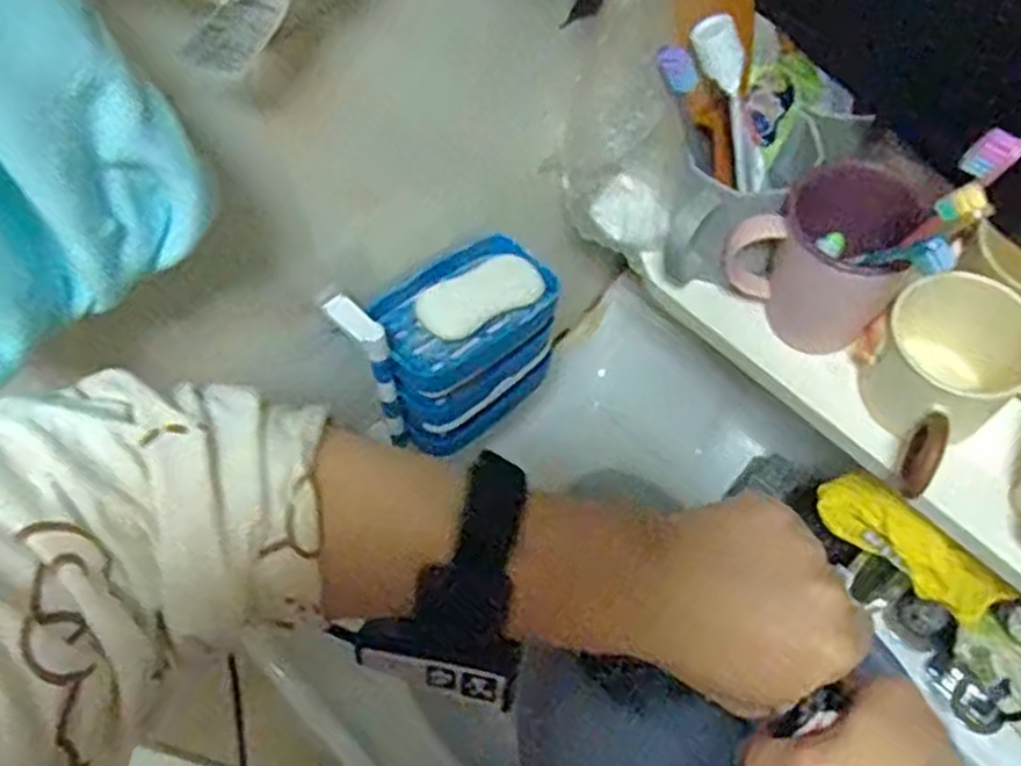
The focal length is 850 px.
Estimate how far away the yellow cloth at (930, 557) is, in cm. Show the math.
Opposite edges: (822, 483), (994, 605)
True span ≈ 14.8 cm
Apparent span = sqrt((994 - 822)^2 + (605 - 483)^2) = 211 px
Distance from the camera = focal length * true span / apparent span = 850 * 14.8 / 211 = 59.6 cm
